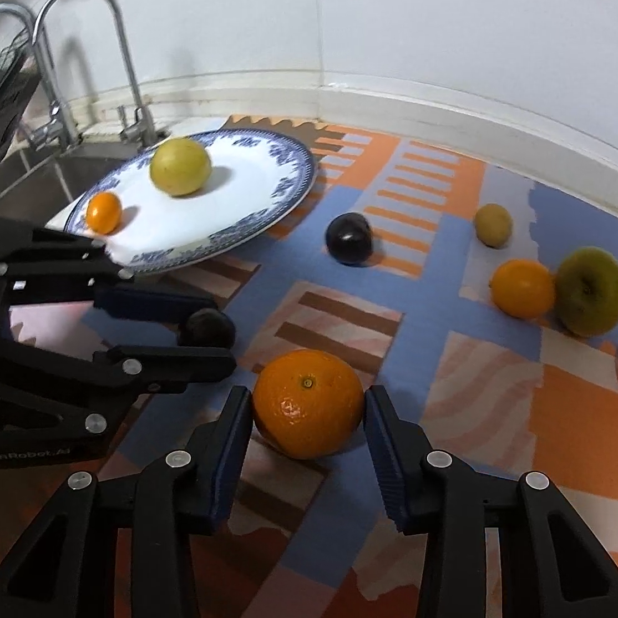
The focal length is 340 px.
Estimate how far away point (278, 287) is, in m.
0.186
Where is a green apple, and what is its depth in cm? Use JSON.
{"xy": [590, 279], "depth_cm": 12.9}
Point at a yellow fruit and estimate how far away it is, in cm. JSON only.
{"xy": [180, 167], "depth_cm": 22.8}
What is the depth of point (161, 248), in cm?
20.6
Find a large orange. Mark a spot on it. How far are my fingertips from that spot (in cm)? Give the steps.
Where the fingertips would meet: pixel (310, 396), depth ≈ 12.9 cm
Large orange: pixel (307, 395), depth ≈ 10.1 cm
Ahead = object depth − fingertip depth = 10.1 − 12.9 = -2.8 cm
Right of the fingertips ≈ -0.1 cm
Down from the fingertips ≈ -0.9 cm
Straight-line distance = √(ahead² + right² + down²) = √((-2.8)² + (-0.1)² + (-0.9)²) = 2.9 cm
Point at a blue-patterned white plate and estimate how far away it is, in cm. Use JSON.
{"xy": [263, 172], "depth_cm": 26.4}
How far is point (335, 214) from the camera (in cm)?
22.7
